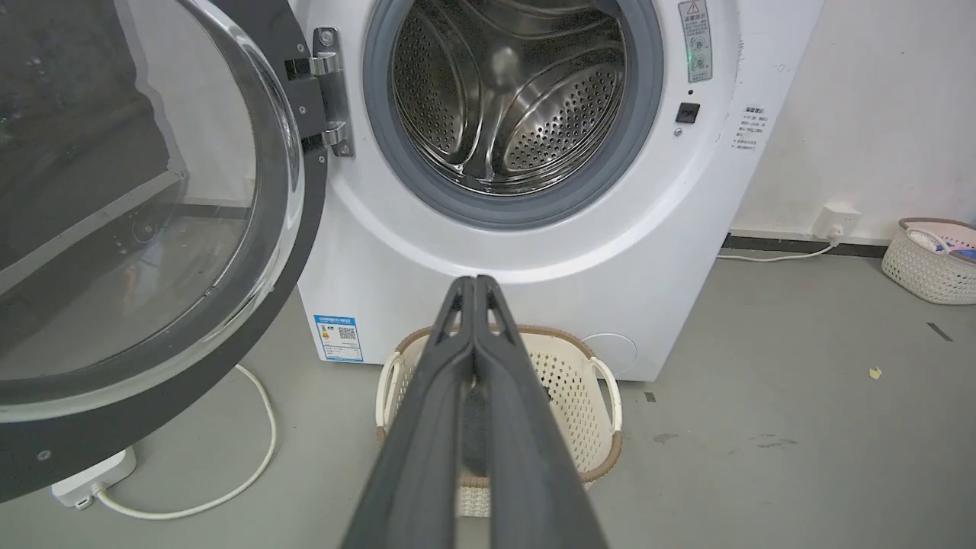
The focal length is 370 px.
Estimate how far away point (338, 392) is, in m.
0.644
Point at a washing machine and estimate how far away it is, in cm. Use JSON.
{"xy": [374, 147], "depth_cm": 45.7}
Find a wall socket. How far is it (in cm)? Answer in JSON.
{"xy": [839, 214], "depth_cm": 99.8}
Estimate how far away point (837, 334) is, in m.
0.833
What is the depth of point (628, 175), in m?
0.469
